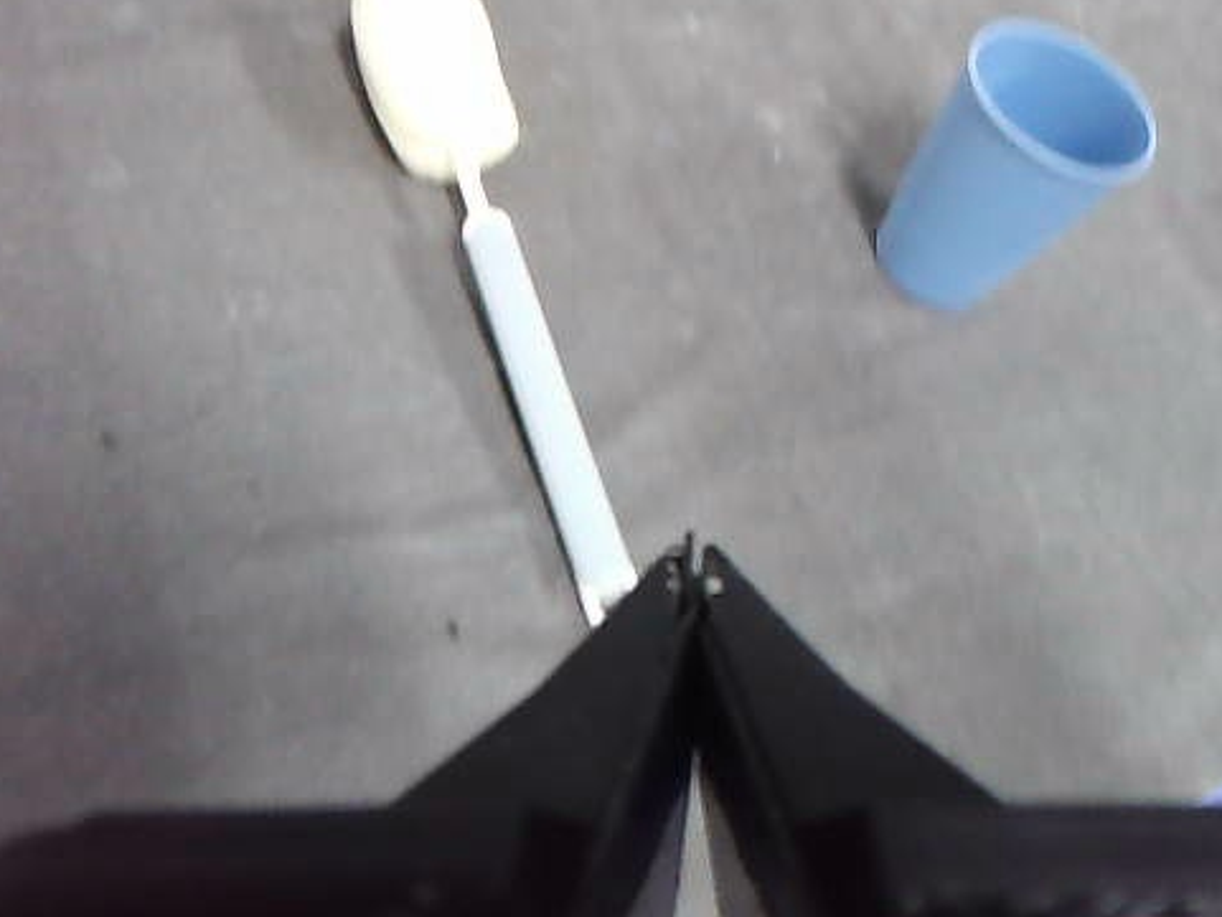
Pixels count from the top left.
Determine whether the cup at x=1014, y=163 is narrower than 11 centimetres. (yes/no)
yes

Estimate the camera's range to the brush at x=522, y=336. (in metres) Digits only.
0.411

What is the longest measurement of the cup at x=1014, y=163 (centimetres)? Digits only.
12.3

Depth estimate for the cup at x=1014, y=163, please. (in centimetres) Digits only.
42.8

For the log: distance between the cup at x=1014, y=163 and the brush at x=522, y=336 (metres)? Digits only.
0.192

